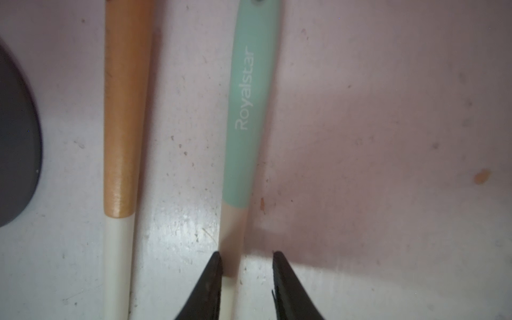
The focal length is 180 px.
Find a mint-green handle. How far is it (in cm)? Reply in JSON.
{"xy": [258, 23], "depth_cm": 8.1}
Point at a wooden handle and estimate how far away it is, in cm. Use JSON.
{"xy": [128, 15], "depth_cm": 8.4}
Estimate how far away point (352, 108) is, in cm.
9.6
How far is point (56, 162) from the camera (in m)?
0.117
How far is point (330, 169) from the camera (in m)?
0.101
